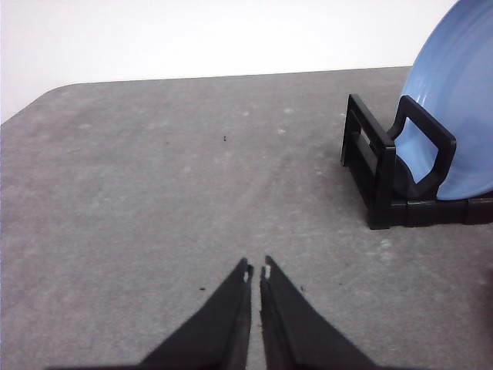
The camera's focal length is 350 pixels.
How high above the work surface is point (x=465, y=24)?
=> It's 13.8 centimeters up.
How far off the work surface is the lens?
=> The camera is at 20.5 centimeters.
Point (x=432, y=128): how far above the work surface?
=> It's 7.4 centimeters up.
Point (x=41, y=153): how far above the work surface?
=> Its height is 0.0 centimeters.
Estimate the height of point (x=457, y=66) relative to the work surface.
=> It's 10.0 centimeters up.
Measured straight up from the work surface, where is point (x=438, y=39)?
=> Its height is 12.1 centimeters.
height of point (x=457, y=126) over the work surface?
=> Its height is 5.9 centimeters.
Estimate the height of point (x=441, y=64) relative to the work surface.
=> Its height is 9.9 centimeters.
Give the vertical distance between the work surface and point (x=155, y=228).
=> Its height is 0.0 centimeters.
